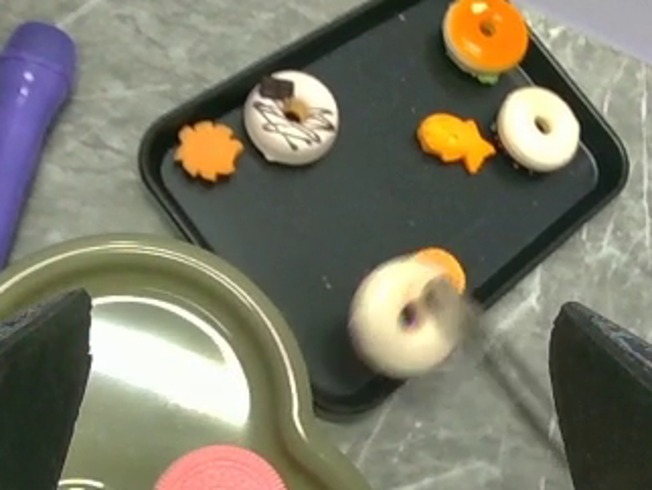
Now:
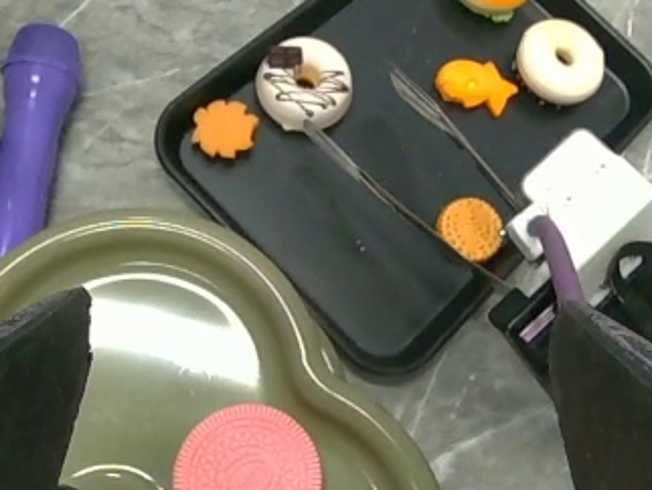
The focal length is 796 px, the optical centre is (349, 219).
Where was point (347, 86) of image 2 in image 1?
[333, 125]
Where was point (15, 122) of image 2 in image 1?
[2, 117]
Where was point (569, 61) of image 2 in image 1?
[547, 130]
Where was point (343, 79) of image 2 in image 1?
[330, 118]
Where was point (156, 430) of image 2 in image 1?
[139, 456]
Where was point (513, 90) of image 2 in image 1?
[490, 150]
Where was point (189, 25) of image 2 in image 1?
[185, 43]
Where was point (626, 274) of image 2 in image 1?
hidden
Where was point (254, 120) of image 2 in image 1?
[238, 146]
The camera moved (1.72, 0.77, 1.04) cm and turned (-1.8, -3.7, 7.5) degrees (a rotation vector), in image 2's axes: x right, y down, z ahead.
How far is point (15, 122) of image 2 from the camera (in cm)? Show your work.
Same point in image 1: (2, 117)
Lens distortion: small
With the camera's turn undone = (2, 117) rotated by (1.8, 3.7, -7.5) degrees = (49, 136)
Shift in x = 49 - 15 = 34 px
Pixels from centre = 49 - 349 = -300 px
Depth = (focal length * move right - pixels from centre * move ahead) / shift = (796 * 1.72 - (-300) * 1.04) / 34 = (1369.12 - (-312)) / 34 = 1681.12 / 34 = 49.4 cm
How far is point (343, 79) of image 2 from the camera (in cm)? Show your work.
Same point in image 1: (330, 118)
Lens distortion: small
With the camera's turn undone = (330, 118) rotated by (1.8, 3.7, -7.5) degrees = (367, 93)
Shift in x = 367 - 343 = 24 px
Pixels from centre = 367 - 349 = 18 px
Depth = (focal length * move right - pixels from centre * move ahead) / shift = (796 * 1.72 - 18 * 1.04) / 24 = (1369.12 - 18.72) / 24 = 1350.4 / 24 = 56.3 cm
